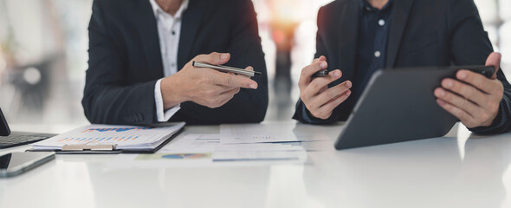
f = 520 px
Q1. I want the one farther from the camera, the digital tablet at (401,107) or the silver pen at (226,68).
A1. The silver pen

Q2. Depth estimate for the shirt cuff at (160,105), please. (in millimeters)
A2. ~1076 millimeters

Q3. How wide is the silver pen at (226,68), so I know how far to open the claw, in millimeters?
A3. ~10 millimeters

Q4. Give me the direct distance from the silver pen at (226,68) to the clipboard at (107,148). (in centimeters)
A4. ~25.5 centimeters

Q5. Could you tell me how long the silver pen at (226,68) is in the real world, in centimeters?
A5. ~12.9 centimeters

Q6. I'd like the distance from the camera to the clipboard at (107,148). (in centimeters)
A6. ~86.3 centimeters

